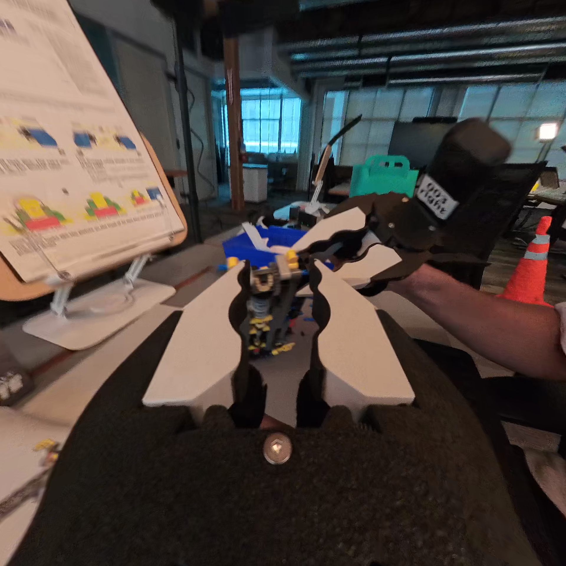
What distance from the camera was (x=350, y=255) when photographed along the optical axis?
26.1 cm

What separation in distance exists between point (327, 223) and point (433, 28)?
19.074 feet

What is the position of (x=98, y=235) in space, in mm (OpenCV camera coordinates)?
(-295, -76, 380)

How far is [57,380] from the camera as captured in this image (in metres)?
0.334

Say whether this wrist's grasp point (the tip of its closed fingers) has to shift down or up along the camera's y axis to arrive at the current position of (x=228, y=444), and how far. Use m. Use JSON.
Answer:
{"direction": "down", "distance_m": 0.048}

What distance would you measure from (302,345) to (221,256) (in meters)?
0.467

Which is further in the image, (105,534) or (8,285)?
(8,285)

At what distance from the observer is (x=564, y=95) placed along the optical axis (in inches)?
185.98

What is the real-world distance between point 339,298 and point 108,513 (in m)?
0.087

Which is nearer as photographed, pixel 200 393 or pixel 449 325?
pixel 200 393

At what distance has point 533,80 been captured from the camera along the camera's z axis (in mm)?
4711

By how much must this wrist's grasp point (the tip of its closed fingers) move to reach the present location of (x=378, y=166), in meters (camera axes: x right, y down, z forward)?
(0.485, -0.578, 1.058)

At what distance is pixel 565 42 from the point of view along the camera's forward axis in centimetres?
365.7

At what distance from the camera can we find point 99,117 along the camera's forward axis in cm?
41.3

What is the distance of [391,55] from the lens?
4.564 m

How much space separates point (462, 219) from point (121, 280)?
4.611 feet

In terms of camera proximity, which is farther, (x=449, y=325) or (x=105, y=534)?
(x=449, y=325)

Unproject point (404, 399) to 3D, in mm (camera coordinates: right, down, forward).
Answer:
(32, 31, 63)

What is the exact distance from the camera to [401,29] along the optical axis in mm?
3913

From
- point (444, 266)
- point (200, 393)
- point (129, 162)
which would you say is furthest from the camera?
point (444, 266)

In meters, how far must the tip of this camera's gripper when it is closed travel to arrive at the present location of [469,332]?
0.342

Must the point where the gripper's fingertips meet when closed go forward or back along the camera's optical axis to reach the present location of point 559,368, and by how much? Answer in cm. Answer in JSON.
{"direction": "forward", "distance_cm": 17.4}

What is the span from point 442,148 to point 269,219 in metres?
0.796

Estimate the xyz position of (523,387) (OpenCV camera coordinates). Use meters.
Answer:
(0.380, 0.165, 0.374)

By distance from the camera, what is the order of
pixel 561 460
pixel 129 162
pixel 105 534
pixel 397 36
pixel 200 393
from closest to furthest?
pixel 105 534 < pixel 200 393 < pixel 561 460 < pixel 129 162 < pixel 397 36

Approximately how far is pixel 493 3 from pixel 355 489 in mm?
5973

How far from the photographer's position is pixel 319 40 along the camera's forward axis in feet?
14.331
